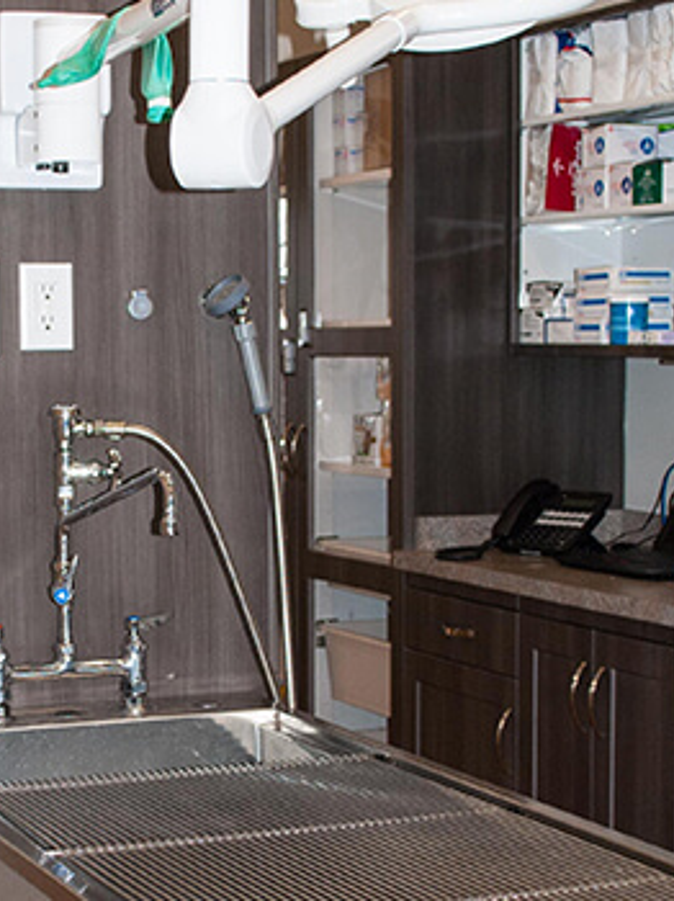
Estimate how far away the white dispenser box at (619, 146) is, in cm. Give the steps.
Opposite edges: (580, 147), (658, 140)
Actual span ≈ 18.3 cm
Span in pixels = √((658 - 580)² + (147 - 140)²) = 78 px
Focal length ≈ 1720 px
Depth = focal length × actual span / span in pixels = 1720 × 18.3 / 78 = 403.5 cm
